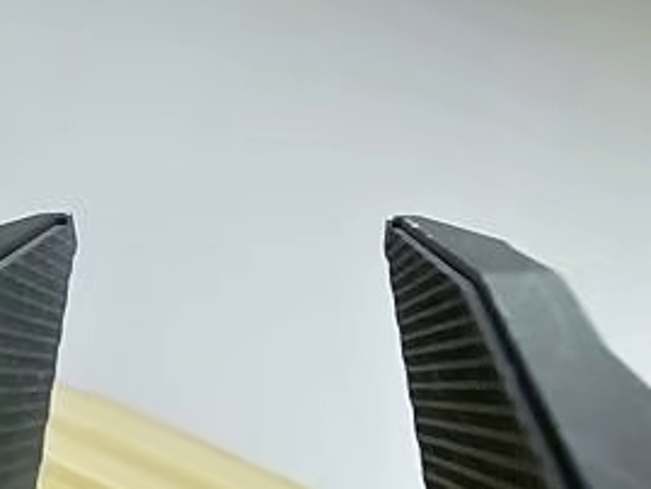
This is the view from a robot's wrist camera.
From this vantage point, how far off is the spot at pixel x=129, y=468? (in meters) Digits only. 0.687
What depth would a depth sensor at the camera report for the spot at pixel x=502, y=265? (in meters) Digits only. 0.078
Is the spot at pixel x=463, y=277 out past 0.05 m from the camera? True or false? True.
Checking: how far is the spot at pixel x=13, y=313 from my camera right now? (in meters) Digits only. 0.078
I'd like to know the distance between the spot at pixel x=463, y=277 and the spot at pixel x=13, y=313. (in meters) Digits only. 0.048
